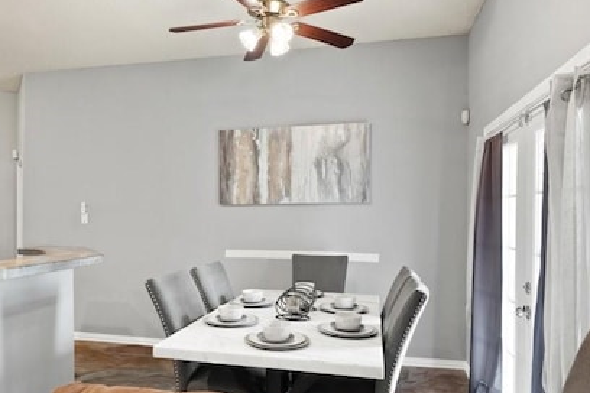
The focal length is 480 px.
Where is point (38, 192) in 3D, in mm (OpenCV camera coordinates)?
(-2735, -39, 4916)

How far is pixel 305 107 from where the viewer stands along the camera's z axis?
4488 millimetres

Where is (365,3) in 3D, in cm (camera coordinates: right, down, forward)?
(49, -139, 365)

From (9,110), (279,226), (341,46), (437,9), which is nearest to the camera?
(341,46)

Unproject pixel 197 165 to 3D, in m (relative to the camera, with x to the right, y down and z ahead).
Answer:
(-0.96, -0.30, 4.65)

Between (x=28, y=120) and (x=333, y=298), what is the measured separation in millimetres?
3878

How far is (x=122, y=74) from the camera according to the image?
484 centimetres

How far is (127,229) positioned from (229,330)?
2.79 meters

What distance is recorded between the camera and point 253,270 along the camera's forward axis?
4.47m

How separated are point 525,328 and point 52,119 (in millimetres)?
4692

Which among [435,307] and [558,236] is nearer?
[558,236]

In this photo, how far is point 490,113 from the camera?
3426mm

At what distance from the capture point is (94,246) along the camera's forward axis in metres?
4.79

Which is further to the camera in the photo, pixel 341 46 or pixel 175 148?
pixel 175 148

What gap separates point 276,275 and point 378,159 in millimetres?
1383

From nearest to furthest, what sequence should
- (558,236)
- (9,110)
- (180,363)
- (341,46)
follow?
(558,236) < (180,363) < (341,46) < (9,110)

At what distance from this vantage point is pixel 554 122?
1995mm

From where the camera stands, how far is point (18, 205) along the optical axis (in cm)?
558

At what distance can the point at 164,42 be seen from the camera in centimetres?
427

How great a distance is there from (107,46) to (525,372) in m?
4.10

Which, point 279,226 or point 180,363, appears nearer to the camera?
point 180,363

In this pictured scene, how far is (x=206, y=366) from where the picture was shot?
100 inches

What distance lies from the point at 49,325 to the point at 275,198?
2293 mm
